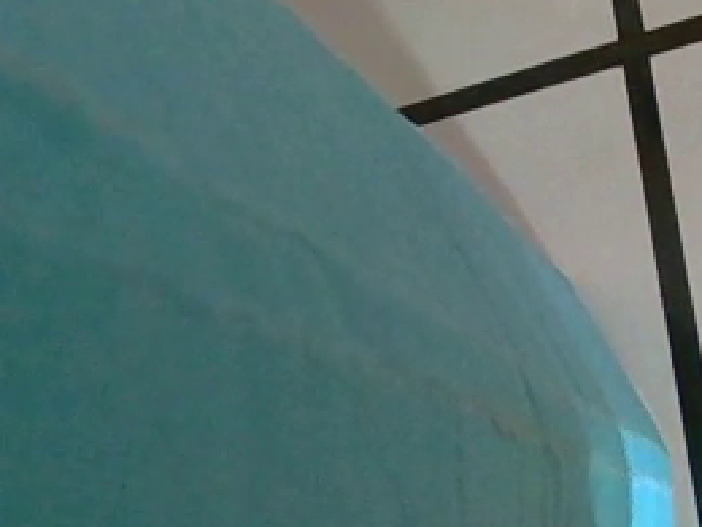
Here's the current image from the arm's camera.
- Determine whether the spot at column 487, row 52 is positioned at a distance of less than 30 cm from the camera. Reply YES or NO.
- YES
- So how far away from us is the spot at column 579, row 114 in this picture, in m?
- 0.148 m, roughly.
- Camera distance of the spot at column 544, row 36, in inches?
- Estimated at 6.1 in.
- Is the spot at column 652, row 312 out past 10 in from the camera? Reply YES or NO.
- NO
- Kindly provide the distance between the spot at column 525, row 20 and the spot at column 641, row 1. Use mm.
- About 18 mm.
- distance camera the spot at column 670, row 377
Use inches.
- 5.2 in or so.
